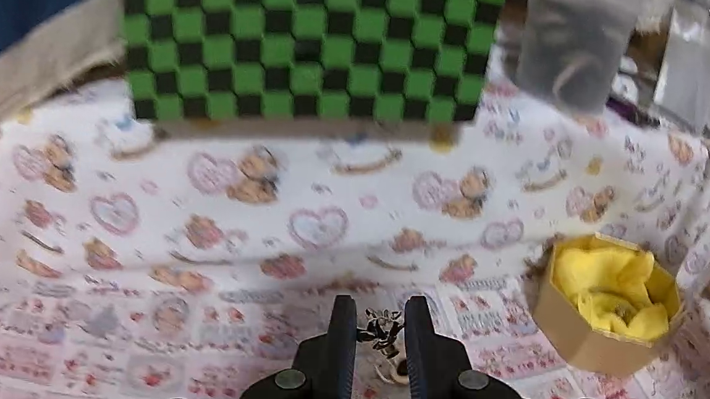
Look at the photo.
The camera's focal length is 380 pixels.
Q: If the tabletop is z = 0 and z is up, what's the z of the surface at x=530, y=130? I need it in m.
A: approx. 0.129 meters
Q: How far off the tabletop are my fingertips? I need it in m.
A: approx. 0.100 meters
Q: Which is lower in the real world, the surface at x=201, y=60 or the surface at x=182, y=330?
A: the surface at x=182, y=330
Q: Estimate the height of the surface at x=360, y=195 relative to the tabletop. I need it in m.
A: approx. 0.082 meters
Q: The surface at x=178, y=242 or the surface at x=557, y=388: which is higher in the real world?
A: the surface at x=178, y=242
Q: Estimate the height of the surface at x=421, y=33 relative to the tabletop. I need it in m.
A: approx. 0.181 meters
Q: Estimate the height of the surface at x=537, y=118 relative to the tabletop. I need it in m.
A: approx. 0.137 meters
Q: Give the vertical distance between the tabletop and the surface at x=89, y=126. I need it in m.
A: approx. 0.128 meters
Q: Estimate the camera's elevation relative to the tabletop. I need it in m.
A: approx. 0.200 meters
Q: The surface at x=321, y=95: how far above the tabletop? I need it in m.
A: approx. 0.148 meters
